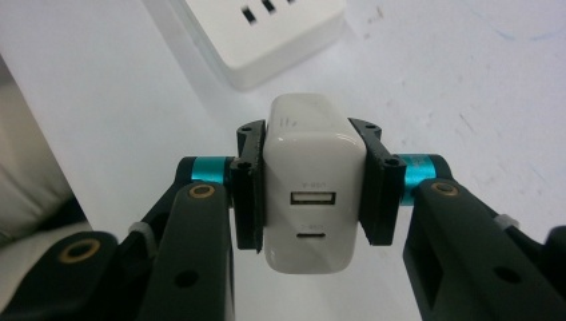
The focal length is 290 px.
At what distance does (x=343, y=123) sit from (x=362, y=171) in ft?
0.055

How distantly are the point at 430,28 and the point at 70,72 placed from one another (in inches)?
10.20

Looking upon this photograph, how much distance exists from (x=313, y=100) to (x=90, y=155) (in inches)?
6.26

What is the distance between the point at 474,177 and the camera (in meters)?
0.178

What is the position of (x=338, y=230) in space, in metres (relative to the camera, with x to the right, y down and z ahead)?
(0.019, 0.024, 0.099)

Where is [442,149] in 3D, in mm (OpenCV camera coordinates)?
(101, -7, 183)

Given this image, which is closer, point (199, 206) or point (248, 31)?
point (199, 206)

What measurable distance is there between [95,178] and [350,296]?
0.174 meters

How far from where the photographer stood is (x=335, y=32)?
0.193 meters

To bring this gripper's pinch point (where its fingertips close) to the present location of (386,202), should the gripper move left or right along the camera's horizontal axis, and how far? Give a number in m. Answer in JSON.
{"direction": "right", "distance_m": 0.021}

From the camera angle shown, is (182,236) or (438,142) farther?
(438,142)

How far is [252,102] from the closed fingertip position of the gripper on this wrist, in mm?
99

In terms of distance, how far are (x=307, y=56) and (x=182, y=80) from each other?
0.292 ft

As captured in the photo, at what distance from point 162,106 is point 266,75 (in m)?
0.074

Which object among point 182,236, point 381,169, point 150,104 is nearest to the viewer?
point 182,236

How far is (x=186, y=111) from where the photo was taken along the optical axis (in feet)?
0.643

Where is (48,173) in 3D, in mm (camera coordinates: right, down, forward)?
(-294, 16, 362)

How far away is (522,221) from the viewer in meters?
0.171

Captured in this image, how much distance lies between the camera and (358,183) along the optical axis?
0.094 meters

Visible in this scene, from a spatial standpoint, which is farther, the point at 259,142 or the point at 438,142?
the point at 438,142

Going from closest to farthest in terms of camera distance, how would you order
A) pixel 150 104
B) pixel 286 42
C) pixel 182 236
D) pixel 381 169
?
pixel 182 236, pixel 381 169, pixel 286 42, pixel 150 104

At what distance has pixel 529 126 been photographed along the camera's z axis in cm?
18.4

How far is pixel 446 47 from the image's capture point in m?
0.200

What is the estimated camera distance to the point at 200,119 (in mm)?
194

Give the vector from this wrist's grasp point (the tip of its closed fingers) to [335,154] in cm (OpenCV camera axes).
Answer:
(0.7, -0.8, -2.4)

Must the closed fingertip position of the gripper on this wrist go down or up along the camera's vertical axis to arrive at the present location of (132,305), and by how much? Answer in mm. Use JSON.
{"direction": "down", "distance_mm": 24}

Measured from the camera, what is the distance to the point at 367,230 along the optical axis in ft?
0.306
